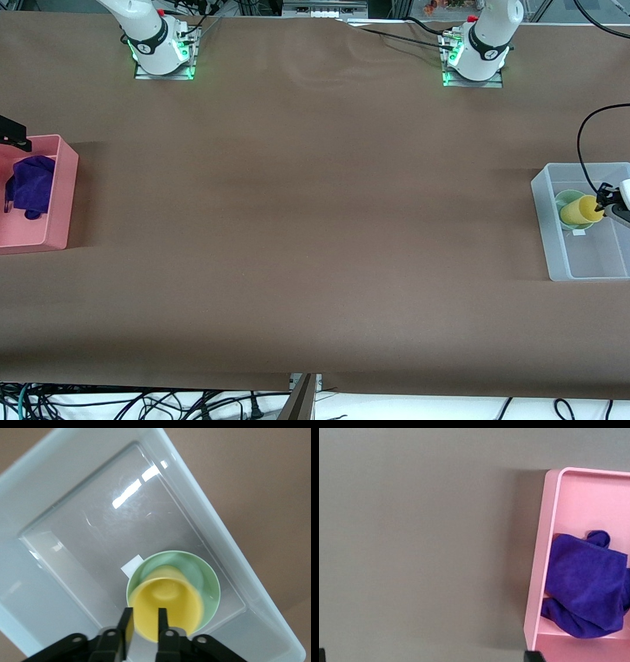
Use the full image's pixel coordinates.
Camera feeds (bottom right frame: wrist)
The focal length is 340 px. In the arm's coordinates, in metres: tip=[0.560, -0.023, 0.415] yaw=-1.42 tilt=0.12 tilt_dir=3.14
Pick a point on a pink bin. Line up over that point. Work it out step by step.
Pink bin: pixel (540, 569)
Where the gripper would land: (445, 514)
Offset right in the picture ≈ 0.150 m
Offset up in the picture ≈ -0.079 m
Picture right, in the arm's axes = (cos(yaw), sin(yaw)) = (cos(-1.42), sin(-1.42)) = (0.150, -0.989)
Picture up, in the arm's axes = (-sin(yaw), cos(yaw)) = (0.989, 0.150)
Move = offset right × picture right + offset up × picture up = 0.150 × (0.150, -0.989) + (-0.079) × (0.989, 0.150) = (-0.056, -0.160) m
New position = tip + move = (0.560, -0.023) + (-0.056, -0.160) = (0.504, -0.183) m
Length of the move = √((-0.056)² + (-0.160)²) = 0.170 m
Lined up already (within 0.02 m)? 0.170 ≥ 0.02, so no
